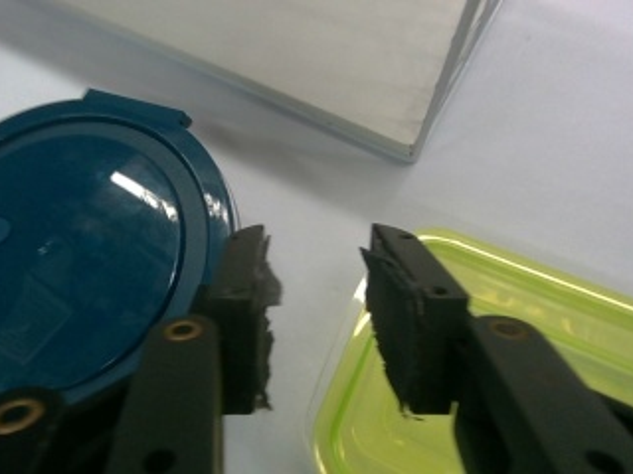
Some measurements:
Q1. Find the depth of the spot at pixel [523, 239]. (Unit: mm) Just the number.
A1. 234

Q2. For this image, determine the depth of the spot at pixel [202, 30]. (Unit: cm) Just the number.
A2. 27.2

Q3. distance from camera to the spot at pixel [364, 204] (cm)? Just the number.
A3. 24.3

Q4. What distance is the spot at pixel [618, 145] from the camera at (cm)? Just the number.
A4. 25.3

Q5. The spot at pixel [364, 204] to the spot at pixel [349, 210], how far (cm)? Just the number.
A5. 1.0

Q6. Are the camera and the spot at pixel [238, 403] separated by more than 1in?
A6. yes

